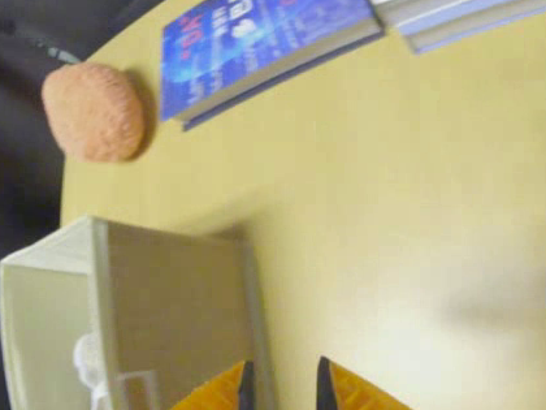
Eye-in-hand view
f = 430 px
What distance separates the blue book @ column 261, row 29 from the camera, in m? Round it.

Roughly 0.40 m.

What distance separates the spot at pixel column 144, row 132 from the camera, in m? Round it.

Roughly 0.54 m.

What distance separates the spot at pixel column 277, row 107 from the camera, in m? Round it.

Roughly 0.42 m.

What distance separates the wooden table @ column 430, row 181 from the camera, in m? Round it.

Roughly 0.31 m.

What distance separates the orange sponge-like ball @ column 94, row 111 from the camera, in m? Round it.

Roughly 0.47 m.

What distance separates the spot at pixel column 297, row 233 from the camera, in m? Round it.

Roughly 0.37 m.

